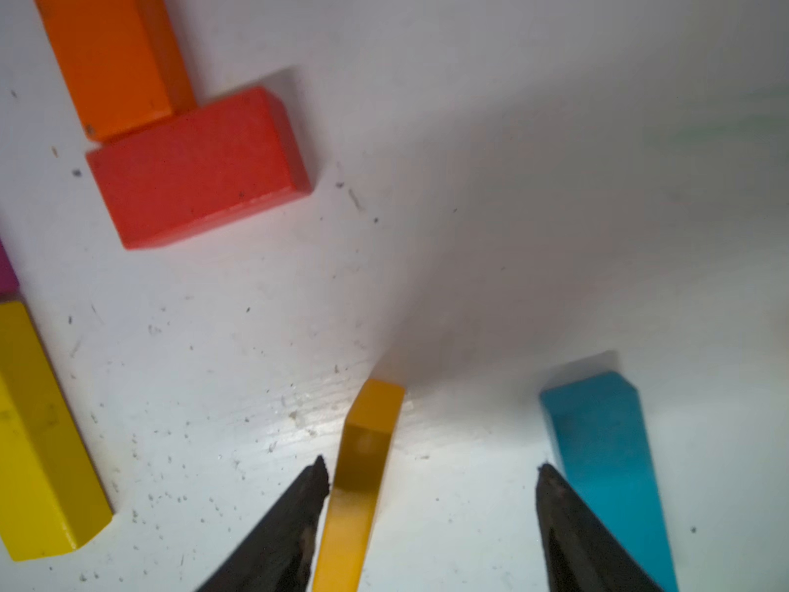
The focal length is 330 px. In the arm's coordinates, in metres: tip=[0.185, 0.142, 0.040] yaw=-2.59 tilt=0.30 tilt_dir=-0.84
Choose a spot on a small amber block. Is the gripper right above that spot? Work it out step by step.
Small amber block: at (362, 462)
Spot straight below the gripper: (428, 418)
Offset right in the picture ≈ -0.018 m
Offset up in the picture ≈ 0.004 m
Picture right, in the arm's axes = (cos(yaw), sin(yaw)) = (cos(-2.59), sin(-2.59)) = (-0.852, -0.524)
Picture up, in the arm's axes = (-sin(yaw), cos(yaw)) = (0.524, -0.852)
Move = offset right × picture right + offset up × picture up = -0.018 × (-0.852, -0.524) + 0.004 × (0.524, -0.852) = (0.017, 0.006) m
Target = tip + move = (0.185, 0.142) + (0.017, 0.006) = (0.202, 0.148) m
Distance to move = √(0.017² + 0.006²) = 0.018 m
Lined up (within 0.02 m)? 0.018 < 0.02, so yes
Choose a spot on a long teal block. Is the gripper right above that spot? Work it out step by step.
Long teal block: at (606, 450)
Spot straight below the gripper: (428, 418)
Offset right in the picture ≈ 0.061 m
Offset up in the picture ≈ -0.001 m
Picture right, in the arm's axes = (cos(yaw), sin(yaw)) = (cos(-2.59), sin(-2.59)) = (-0.852, -0.524)
Picture up, in the arm's axes = (-sin(yaw), cos(yaw)) = (0.524, -0.852)
Move = offset right × picture right + offset up × picture up = 0.061 × (-0.852, -0.524) + (-0.001) × (0.524, -0.852) = (-0.052, -0.031) m
Target = tip + move = (0.185, 0.142) + (-0.052, -0.031) = (0.133, 0.111) m
Distance to move = √((-0.052)² + (-0.031)²) = 0.061 m
Lined up (within 0.02 m)? 0.061 ≥ 0.02, so no
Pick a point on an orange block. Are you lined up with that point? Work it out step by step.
Orange block: at (114, 62)
Spot straight below the gripper: (428, 418)
Offset right in the picture ≈ -0.093 m
Offset up in the picture ≈ 0.111 m
Picture right, in the arm's axes = (cos(yaw), sin(yaw)) = (cos(-2.59), sin(-2.59)) = (-0.852, -0.524)
Picture up, in the arm's axes = (-sin(yaw), cos(yaw)) = (0.524, -0.852)
Move = offset right × picture right + offset up × picture up = -0.093 × (-0.852, -0.524) + 0.111 × (0.524, -0.852) = (0.137, -0.046) m
Target = tip + move = (0.185, 0.142) + (0.137, -0.046) = (0.322, 0.096) m
Distance to move = √(0.137² + (-0.046)²) = 0.145 m
Lined up (within 0.02 m)? 0.145 ≥ 0.02, so no
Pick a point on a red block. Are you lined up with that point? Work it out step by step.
Red block: at (195, 169)
Spot straight below the gripper: (428, 418)
Offset right in the picture ≈ -0.071 m
Offset up in the picture ≈ 0.083 m
Picture right, in the arm's axes = (cos(yaw), sin(yaw)) = (cos(-2.59), sin(-2.59)) = (-0.852, -0.524)
Picture up, in the arm's axes = (-sin(yaw), cos(yaw)) = (0.524, -0.852)
Move = offset right × picture right + offset up × picture up = -0.071 × (-0.852, -0.524) + 0.083 × (0.524, -0.852) = (0.104, -0.034) m
Target = tip + move = (0.185, 0.142) + (0.104, -0.034) = (0.289, 0.108) m
Distance to move = √(0.104² + (-0.034)²) = 0.109 m
Lined up (within 0.02 m)? 0.109 ≥ 0.02, so no
